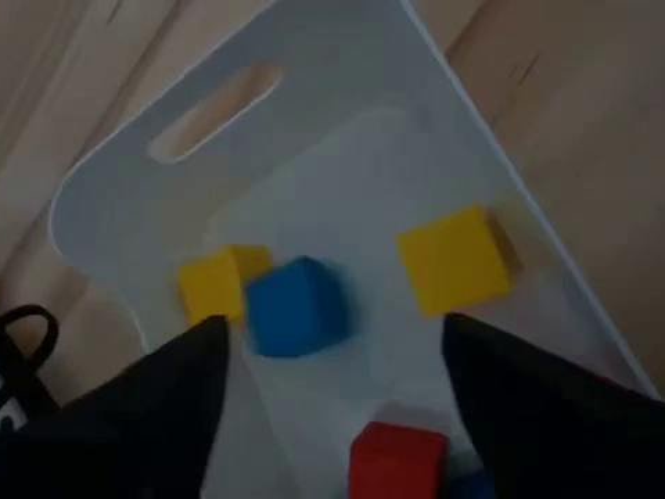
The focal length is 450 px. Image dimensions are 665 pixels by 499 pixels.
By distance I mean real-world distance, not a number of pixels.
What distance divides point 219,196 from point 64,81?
0.482ft

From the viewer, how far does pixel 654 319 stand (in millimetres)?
160

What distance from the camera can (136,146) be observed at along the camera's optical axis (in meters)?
0.151

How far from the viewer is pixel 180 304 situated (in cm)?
19.2

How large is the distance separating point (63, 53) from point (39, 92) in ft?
0.097

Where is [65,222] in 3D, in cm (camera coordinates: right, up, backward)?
(-9.7, 1.0, -15.6)

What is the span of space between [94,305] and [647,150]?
267 mm

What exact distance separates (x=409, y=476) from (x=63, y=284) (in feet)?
0.725

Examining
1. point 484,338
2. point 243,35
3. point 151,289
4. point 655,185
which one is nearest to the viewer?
point 484,338

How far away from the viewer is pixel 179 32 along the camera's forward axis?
236mm

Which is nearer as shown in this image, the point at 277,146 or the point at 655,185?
the point at 655,185

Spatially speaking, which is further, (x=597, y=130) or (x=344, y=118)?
(x=344, y=118)

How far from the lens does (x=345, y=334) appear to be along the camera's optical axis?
192 mm

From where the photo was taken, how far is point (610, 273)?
16.5cm

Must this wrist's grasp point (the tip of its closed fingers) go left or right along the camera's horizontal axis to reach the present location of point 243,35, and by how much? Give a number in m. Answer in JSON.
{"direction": "left", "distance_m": 0.028}

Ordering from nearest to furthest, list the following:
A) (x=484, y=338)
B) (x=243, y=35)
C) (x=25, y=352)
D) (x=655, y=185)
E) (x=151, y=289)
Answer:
(x=484, y=338)
(x=243, y=35)
(x=655, y=185)
(x=151, y=289)
(x=25, y=352)

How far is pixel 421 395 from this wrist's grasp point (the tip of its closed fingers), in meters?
0.090

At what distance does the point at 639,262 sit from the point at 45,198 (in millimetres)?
305

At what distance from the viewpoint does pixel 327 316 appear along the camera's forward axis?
0.565 feet

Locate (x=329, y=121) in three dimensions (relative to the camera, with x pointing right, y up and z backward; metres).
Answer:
(-0.002, 0.057, -0.201)

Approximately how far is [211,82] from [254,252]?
0.079 m

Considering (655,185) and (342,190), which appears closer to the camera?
(655,185)

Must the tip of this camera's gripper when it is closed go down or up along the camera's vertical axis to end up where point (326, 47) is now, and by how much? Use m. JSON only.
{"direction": "up", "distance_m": 0.089}

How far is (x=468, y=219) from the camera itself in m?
0.157

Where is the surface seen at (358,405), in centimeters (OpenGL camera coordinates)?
(1.0, -6.7, -19.2)

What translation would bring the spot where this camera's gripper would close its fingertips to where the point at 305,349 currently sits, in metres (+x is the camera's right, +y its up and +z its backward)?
(-0.012, -0.018, -0.060)

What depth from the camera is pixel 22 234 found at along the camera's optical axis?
270mm
